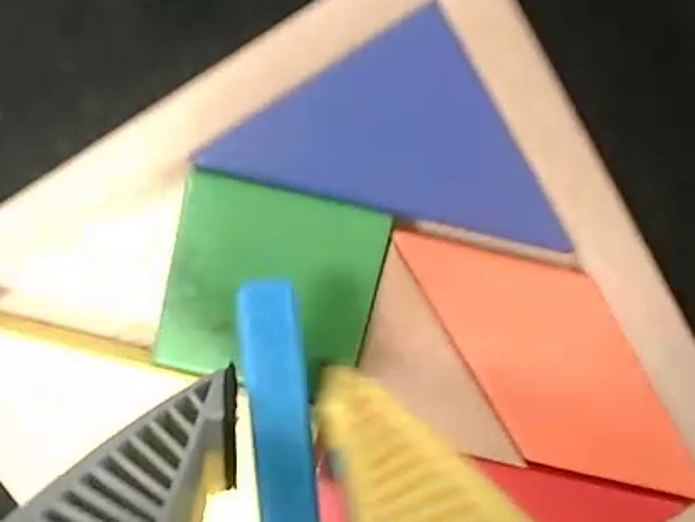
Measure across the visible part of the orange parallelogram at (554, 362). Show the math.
Physical span ~ 2.7 cm
Edge pixels: (488, 403), (619, 323)
Span in the image = sqrt((619 - 488)**2 + (403 - 323)**2) = 153 px
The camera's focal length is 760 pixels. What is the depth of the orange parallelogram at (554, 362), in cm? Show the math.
Distance from the camera = focal length * physical span / span in the image = 760 * 2.7 / 153 = 13.4 cm
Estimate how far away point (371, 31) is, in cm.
12.7
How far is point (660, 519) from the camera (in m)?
0.141
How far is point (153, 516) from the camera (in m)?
0.094
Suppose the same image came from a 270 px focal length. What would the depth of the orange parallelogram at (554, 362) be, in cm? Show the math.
Distance from the camera = focal length * physical span / span in the image = 270 * 2.7 / 153 = 4.8 cm
